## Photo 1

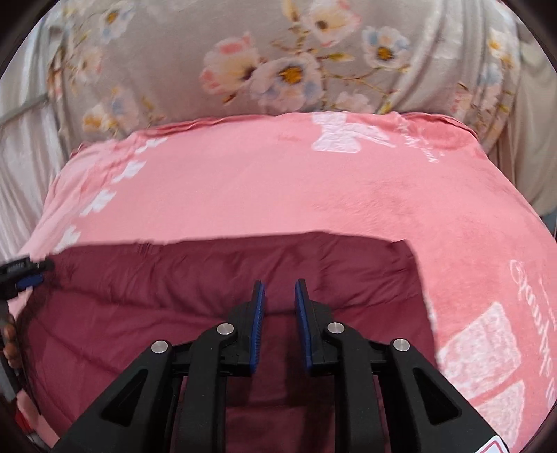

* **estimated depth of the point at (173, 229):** 30 cm.
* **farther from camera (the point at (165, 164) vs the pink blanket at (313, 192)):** The point at (165, 164).
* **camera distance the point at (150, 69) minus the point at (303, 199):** 11 cm.
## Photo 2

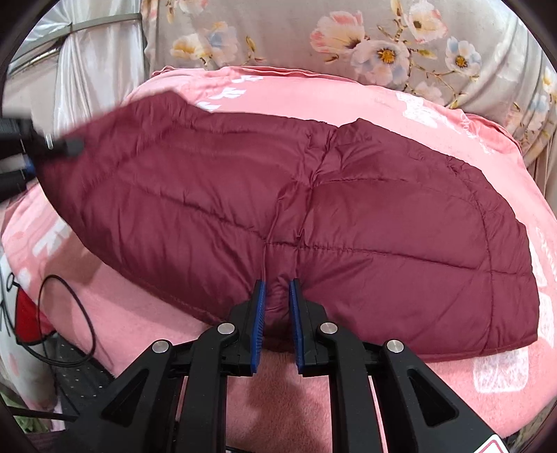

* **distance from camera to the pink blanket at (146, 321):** 13 cm.
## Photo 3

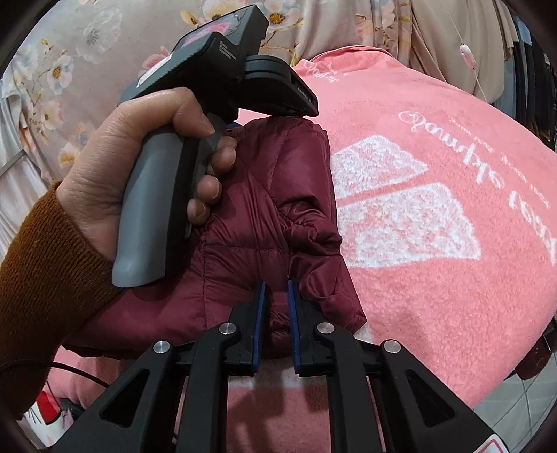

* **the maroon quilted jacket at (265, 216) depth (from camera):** 13 cm.
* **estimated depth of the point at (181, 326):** 10 cm.
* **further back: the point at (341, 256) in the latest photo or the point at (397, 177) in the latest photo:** The point at (397, 177) in the latest photo.
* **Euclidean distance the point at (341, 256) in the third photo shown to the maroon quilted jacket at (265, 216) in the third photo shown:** 5 cm.
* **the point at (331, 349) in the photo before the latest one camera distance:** 7 cm.
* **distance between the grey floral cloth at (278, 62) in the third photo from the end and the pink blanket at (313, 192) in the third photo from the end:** 44 cm.
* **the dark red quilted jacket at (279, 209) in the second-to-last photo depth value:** 14 cm.
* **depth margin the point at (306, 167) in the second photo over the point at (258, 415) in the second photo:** 9 cm.
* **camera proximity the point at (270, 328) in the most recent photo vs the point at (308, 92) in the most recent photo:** The point at (270, 328) in the most recent photo.
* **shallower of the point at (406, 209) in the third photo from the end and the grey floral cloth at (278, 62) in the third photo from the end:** The point at (406, 209) in the third photo from the end.
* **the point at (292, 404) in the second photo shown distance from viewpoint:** 10 cm.
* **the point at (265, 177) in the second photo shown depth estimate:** 16 cm.
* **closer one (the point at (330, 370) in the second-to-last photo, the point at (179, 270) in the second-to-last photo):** The point at (330, 370) in the second-to-last photo.
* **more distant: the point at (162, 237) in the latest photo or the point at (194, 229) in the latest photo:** The point at (194, 229) in the latest photo.
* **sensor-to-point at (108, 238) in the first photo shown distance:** 30 cm.
